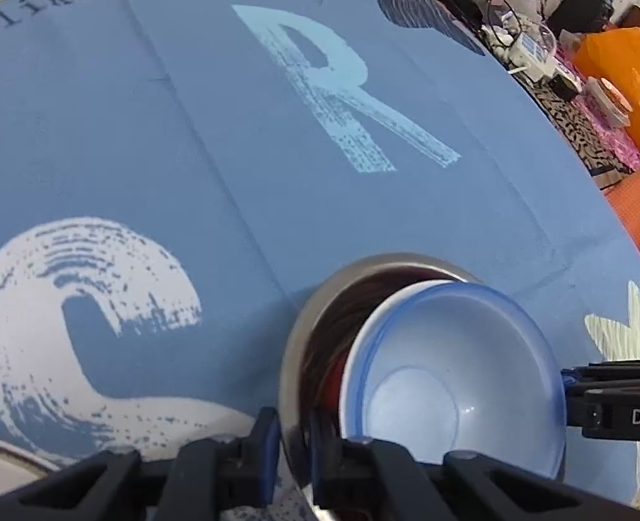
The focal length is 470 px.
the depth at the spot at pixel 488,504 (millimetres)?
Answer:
Roughly 68 mm.
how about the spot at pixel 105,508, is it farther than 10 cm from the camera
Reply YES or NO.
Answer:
NO
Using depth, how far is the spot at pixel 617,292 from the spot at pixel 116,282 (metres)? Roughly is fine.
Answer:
Approximately 0.41 m.
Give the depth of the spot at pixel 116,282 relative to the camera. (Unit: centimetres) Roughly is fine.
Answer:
It's roughly 19 cm from the lens.
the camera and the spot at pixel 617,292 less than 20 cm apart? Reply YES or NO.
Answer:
NO
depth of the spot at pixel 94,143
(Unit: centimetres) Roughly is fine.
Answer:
Roughly 22 cm.
